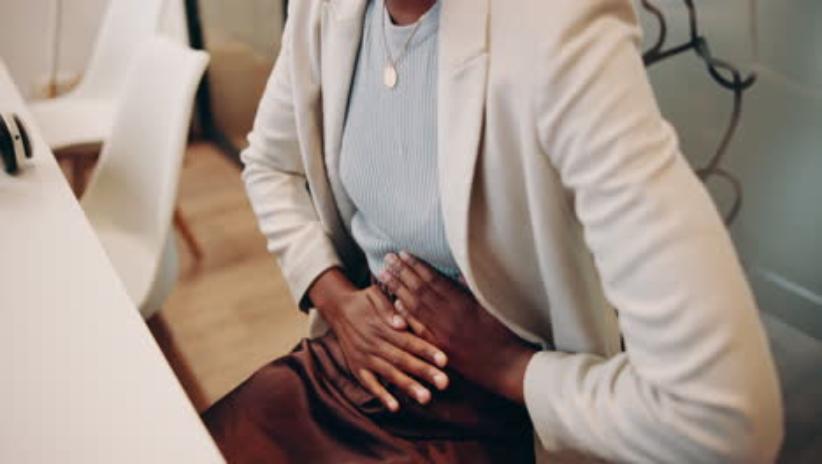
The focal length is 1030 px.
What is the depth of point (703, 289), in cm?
86.2
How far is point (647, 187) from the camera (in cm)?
86.9
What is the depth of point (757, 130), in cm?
130.2
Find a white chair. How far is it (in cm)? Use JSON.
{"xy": [144, 171], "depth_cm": 160.5}
